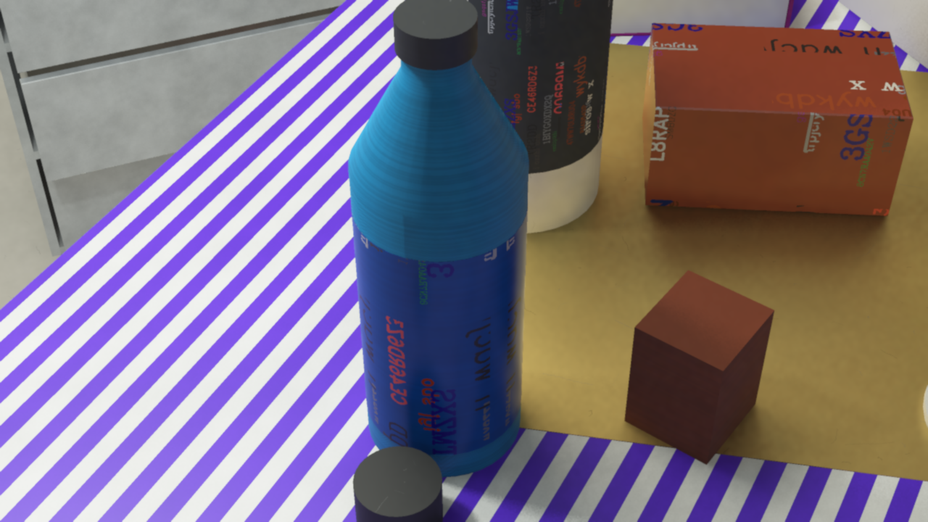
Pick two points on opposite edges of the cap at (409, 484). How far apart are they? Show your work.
Real size ≈ 3.7 cm
Edge pixels: (353, 484), (441, 484)
Apparent size = 441 - 353 = 88 px
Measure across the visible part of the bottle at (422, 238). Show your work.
Real size ≈ 6.7 cm
Edge pixels: (354, 238), (525, 238)
Apparent size = 525 - 354 = 171 px
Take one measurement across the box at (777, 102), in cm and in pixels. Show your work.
Real size ≈ 10.1 cm
Edge pixels: (773, 210), (781, 27)
Apparent size = sqrt((781 - 773)^2 + (210 - 27)^2) = 183 px
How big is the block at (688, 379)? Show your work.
Real size ≈ 7.5 cm
Edge pixels: (660, 439), (730, 290)
Apparent size = sqrt((730 - 660)^2 + (439 - 290)^2) = 165 px
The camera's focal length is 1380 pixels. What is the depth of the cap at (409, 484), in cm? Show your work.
Depth = focal length * real size / apparent size = 1380 * 3.7 / 88 = 58.0 cm
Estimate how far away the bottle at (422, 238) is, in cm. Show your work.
Depth = focal length * real size / apparent size = 1380 * 6.7 / 171 = 54.1 cm
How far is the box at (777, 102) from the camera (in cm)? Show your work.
Depth = focal length * real size / apparent size = 1380 * 10.1 / 183 = 76.2 cm
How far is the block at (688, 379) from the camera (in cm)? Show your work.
Depth = focal length * real size / apparent size = 1380 * 7.5 / 165 = 62.7 cm
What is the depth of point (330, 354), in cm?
66.2
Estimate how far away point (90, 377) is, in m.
0.651
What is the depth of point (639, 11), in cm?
85.6
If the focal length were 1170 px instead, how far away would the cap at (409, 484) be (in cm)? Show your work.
Depth = focal length * real size / apparent size = 1170 * 3.7 / 88 = 49.2 cm
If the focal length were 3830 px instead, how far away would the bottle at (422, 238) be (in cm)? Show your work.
Depth = focal length * real size / apparent size = 3830 * 6.7 / 171 = 150.1 cm
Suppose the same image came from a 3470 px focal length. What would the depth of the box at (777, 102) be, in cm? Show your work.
Depth = focal length * real size / apparent size = 3470 * 10.1 / 183 = 191.5 cm
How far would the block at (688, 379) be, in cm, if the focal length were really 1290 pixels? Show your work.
Depth = focal length * real size / apparent size = 1290 * 7.5 / 165 = 58.6 cm
